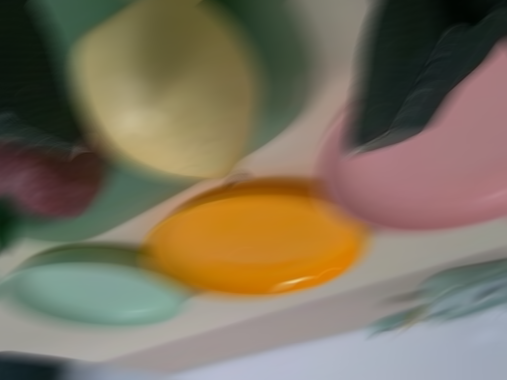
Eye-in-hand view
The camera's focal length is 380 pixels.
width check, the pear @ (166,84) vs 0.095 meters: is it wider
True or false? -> false
